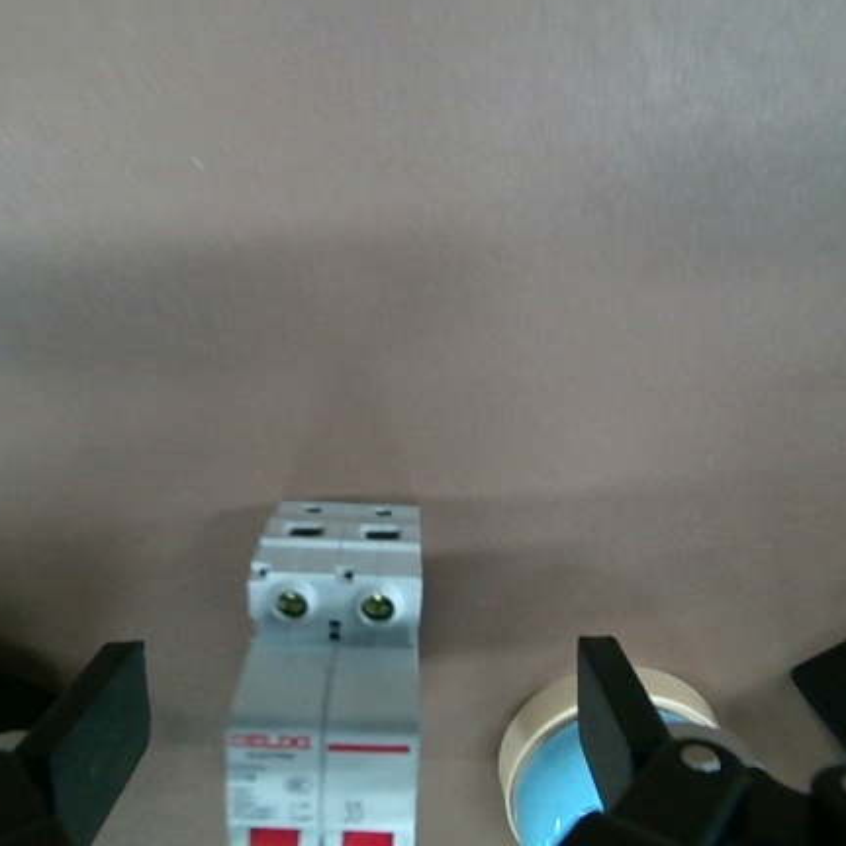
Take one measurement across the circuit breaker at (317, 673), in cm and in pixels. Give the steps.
Actual size ≈ 3.5 cm
Edge pixels: (240, 672), (417, 675)
Size in the image = √((417 − 240)² + (675 − 672)²) = 177 px
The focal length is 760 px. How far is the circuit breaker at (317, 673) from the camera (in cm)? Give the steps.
Depth = focal length × actual size ÷ size in the image = 760 × 3.5 ÷ 177 = 15.0 cm
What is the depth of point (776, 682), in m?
0.205
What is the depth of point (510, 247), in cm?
17.7
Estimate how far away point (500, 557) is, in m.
0.196
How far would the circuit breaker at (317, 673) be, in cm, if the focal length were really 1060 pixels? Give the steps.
Depth = focal length × actual size ÷ size in the image = 1060 × 3.5 ÷ 177 = 21.0 cm
